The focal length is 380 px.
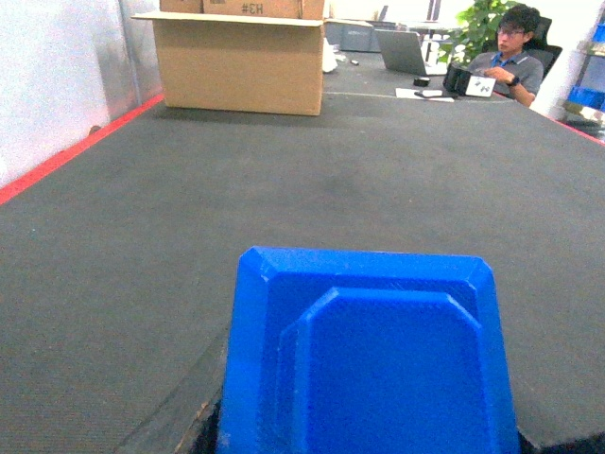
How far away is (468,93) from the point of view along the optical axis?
1.537m

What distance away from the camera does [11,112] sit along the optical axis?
0.673 meters

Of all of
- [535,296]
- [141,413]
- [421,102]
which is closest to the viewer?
[141,413]

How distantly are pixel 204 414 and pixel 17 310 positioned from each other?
1.480 ft

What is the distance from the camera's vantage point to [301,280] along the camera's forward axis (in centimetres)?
6.6

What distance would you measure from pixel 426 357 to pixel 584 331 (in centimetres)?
45.2

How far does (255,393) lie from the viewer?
6.2 centimetres

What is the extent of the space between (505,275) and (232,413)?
0.506 m

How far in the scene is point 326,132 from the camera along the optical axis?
1004 mm

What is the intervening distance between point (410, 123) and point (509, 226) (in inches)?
23.76

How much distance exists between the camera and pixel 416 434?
2.46 inches

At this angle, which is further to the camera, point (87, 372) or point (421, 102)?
point (421, 102)

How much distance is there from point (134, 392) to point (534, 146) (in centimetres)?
106.8

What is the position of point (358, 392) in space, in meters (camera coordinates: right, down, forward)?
(0.008, 0.025, 0.062)

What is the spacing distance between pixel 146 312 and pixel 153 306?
10 mm

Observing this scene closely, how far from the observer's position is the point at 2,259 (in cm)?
47.5

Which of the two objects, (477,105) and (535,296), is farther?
(477,105)

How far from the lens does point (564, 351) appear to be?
0.387m

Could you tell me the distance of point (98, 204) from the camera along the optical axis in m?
0.607

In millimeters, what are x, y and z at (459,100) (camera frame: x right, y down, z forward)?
(563, -520, 1453)

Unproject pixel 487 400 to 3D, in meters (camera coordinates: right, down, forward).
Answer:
(0.029, 0.027, 0.062)

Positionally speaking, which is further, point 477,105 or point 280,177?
point 477,105

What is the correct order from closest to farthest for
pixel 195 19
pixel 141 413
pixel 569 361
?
pixel 141 413
pixel 569 361
pixel 195 19
